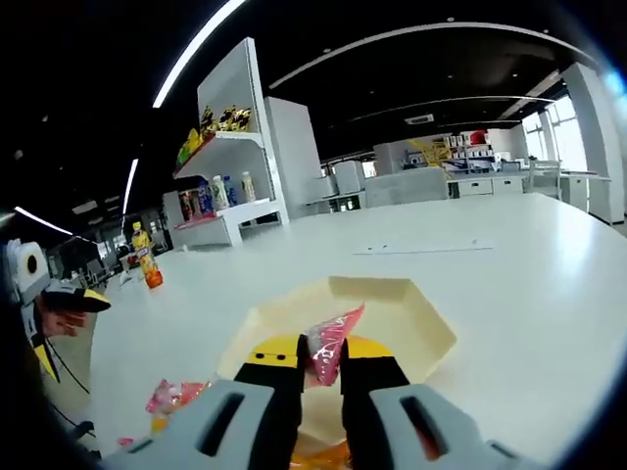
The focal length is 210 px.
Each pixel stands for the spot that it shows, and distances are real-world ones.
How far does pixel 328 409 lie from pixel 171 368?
0.202 meters

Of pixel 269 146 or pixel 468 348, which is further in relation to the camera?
pixel 269 146

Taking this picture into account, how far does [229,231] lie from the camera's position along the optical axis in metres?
0.842

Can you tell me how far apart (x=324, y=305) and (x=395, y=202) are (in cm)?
88.5

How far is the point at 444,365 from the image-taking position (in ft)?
0.413

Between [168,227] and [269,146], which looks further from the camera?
[168,227]

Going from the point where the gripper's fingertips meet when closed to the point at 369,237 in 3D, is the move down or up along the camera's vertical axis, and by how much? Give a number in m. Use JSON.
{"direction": "up", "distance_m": 0.050}

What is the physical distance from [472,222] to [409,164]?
21.315 feet

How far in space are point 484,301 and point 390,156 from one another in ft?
22.691

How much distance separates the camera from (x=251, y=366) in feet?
0.214

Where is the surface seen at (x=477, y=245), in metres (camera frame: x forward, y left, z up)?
(0.316, -0.298, -0.019)

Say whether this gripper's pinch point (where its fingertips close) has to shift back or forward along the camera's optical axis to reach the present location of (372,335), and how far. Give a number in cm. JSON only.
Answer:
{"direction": "forward", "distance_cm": 5.8}

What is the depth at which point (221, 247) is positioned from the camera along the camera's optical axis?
929 mm

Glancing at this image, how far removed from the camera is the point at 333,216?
41.29 inches

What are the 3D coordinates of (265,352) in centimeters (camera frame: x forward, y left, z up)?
(7.7, 2.5, -5.1)

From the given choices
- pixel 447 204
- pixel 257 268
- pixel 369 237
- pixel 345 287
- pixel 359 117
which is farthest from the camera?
pixel 359 117

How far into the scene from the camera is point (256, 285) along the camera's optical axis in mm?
393

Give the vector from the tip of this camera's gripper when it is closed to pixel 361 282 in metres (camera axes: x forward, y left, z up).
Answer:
(0.126, -0.038, -0.004)

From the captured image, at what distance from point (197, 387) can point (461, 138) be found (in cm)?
777.6

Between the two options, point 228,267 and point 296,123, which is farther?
point 296,123

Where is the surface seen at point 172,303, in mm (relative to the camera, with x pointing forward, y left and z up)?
(366, 347, -157)

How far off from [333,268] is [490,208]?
0.593 m

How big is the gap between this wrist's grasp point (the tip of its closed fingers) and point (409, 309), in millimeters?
114

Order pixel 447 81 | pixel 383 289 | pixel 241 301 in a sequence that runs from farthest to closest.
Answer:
pixel 447 81 → pixel 241 301 → pixel 383 289

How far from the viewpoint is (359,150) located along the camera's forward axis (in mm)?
6135

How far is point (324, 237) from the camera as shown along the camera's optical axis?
656 mm

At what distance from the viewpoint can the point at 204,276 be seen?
1.705 feet
